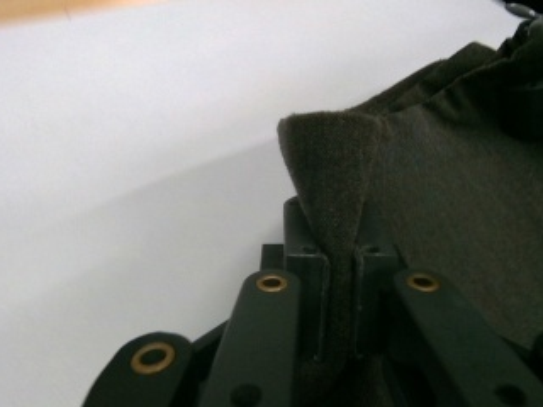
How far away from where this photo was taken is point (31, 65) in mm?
243

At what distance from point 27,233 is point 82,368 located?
7.1 centimetres

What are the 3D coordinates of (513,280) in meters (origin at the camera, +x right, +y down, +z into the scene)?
(0.094, 0.030, 0.139)

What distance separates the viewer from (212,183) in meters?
0.21

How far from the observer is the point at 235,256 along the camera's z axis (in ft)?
0.60

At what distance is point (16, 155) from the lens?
20.1 cm

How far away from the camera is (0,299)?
0.517ft

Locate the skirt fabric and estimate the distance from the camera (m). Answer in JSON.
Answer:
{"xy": [333, 170], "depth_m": 0.088}

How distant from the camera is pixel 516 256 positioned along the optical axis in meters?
0.14

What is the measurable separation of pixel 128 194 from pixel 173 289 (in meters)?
0.06

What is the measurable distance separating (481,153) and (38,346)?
20.8cm

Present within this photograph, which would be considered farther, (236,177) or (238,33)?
(238,33)

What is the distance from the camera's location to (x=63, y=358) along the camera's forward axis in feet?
0.48

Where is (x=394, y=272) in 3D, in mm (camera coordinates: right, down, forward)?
(27, 15, 78)

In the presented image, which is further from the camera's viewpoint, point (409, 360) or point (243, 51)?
point (243, 51)

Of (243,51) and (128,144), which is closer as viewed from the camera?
(128,144)

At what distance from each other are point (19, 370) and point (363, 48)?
31.0cm

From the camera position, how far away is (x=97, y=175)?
20.0 centimetres
